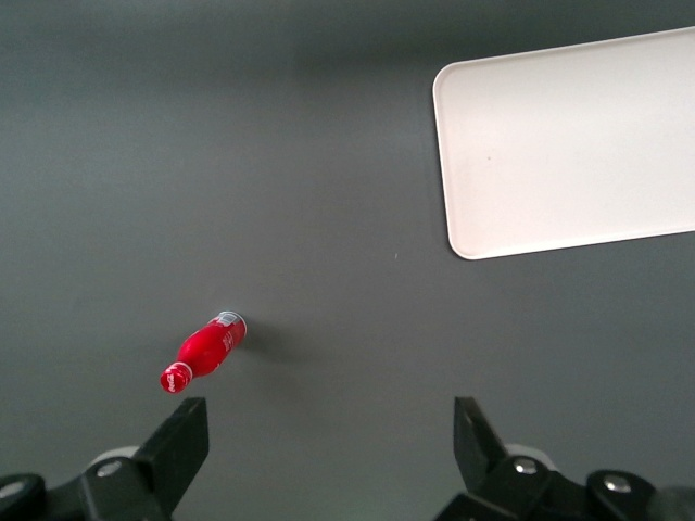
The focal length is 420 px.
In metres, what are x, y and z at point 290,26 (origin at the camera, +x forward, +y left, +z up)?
(0.556, 0.083, 0.314)

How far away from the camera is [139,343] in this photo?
631 millimetres

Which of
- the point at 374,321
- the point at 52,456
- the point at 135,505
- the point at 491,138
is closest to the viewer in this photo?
the point at 135,505

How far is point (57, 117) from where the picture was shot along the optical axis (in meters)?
0.580

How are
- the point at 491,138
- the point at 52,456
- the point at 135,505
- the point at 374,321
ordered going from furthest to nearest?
the point at 52,456, the point at 374,321, the point at 491,138, the point at 135,505

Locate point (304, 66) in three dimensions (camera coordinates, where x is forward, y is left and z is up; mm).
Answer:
(563, 65, 263)

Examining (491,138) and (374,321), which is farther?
(374,321)

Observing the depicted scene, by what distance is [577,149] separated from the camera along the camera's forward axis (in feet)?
1.869

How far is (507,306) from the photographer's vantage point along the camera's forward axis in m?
0.609

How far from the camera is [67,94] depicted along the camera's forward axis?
57.5cm

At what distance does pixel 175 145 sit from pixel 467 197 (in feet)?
1.360

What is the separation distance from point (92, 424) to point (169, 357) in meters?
0.173

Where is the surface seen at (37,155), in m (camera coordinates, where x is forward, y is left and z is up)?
(0.589, 0.448, 0.150)

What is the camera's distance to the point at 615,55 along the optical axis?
55.0 centimetres

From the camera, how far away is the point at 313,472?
0.656 m

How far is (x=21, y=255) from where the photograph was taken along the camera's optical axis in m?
0.612

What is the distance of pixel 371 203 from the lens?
1.937ft

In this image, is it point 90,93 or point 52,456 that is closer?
point 90,93

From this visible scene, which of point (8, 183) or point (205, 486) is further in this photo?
point (205, 486)

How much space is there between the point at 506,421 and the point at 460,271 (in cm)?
24.6

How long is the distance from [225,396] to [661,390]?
0.662m

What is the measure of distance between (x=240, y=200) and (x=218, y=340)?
201mm

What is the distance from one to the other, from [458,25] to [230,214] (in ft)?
1.319
